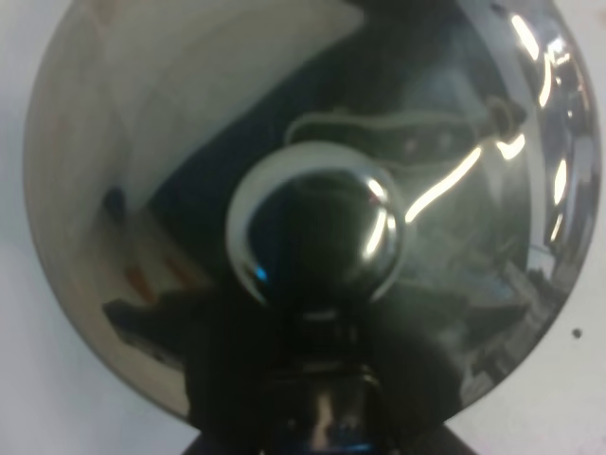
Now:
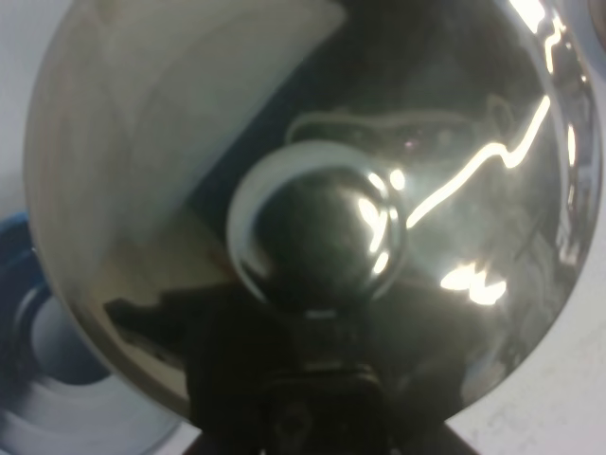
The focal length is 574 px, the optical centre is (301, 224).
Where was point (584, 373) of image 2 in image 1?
out of view
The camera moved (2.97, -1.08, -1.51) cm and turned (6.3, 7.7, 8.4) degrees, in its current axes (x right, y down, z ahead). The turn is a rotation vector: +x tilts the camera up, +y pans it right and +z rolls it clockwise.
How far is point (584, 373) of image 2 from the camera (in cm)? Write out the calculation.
Same point in image 1: out of view, so can't triangulate
Depth ≈ 24.0 cm
